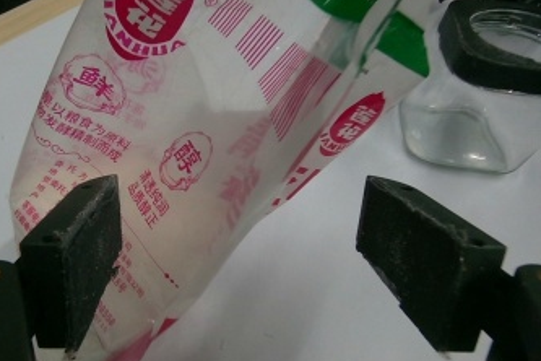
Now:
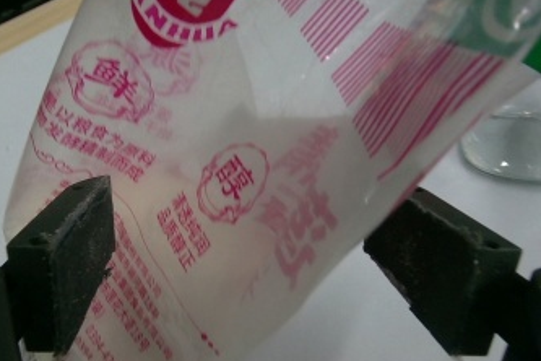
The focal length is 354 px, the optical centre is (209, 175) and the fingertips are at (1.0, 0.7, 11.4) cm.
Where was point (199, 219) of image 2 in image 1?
[161, 189]
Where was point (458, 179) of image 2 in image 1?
[401, 166]
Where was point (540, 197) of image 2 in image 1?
[468, 181]
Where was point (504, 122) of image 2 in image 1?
[443, 116]
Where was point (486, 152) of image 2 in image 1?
[425, 143]
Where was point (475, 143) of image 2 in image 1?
[416, 136]
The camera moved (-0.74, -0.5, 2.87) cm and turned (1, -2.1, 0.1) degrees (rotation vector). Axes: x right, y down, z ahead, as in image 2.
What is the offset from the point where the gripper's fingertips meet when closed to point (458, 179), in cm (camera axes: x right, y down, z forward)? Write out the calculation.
In image 1: (401, 166)
Lens distortion: small
Corrected for the turn = (401, 166) rotated by (-1, 2.1, -0.1) degrees = (418, 172)
Shift in x = 418 - 458 = -40 px
Pixels from centre = 418 - 209 = 209 px
Depth = (focal length * move right - pixels from centre * move ahead) / shift = (354 * (-0.74) - 209 * 2.87) / (-40) = (-261.96 - 599.83) / (-40) = -861.79 / (-40) = 21.5 cm
Right of the camera: about 15.3 cm
Down from the camera: about 0.2 cm
Offset = (right, down, depth) - fingertips = (15.3, 0.2, 21.5) - (1.0, 0.7, 11.4) = (14.3, -0.5, 10.1) cm
Would closing now pinch that exact spot? no
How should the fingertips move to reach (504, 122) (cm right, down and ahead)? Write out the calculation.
In image 1: (443, 116)
Lens distortion: small
Corrected for the turn = (443, 116) rotated by (-1, 2.1, -0.1) degrees = (461, 120)
Shift in x = 461 - 504 = -43 px
Pixels from centre = 461 - 209 = 252 px
Depth = (focal length * move right - pixels from centre * move ahead) / shift = (354 * (-0.74) - 252 * 2.87) / (-43) = (-261.96 - 723.24) / (-43) = -985.2 / (-43) = 22.9 cm
Right of the camera: about 19.3 cm
Down from the camera: about -3.5 cm
Offset = (right, down, depth) - fingertips = (19.3, -3.5, 22.9) - (1.0, 0.7, 11.4) = (18.3, -4.2, 11.5) cm
Would closing now pinch that exact spot? no
